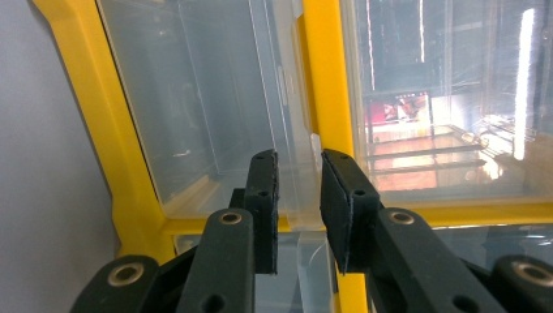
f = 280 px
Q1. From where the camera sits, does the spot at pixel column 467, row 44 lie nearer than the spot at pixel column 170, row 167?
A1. yes

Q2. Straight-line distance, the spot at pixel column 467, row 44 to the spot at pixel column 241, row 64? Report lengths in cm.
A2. 6.8 cm

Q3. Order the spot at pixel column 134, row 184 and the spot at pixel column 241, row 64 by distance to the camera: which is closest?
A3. the spot at pixel column 241, row 64

